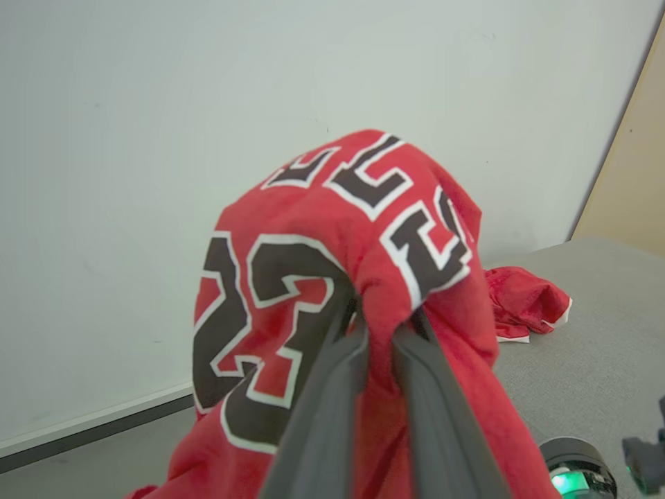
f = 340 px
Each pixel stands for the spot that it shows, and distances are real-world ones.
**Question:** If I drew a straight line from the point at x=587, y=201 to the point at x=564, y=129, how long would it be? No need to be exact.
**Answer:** about 58 cm

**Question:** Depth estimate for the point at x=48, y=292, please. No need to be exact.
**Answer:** about 55 cm

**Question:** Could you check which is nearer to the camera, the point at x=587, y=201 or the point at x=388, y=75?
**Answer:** the point at x=388, y=75

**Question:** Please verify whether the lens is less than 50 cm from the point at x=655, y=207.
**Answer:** no

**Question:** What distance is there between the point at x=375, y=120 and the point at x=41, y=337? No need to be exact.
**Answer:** about 71 cm

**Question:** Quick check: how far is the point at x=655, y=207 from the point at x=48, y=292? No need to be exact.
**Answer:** about 184 cm

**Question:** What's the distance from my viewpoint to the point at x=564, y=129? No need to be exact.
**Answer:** about 112 cm

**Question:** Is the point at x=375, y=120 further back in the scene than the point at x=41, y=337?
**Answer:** yes

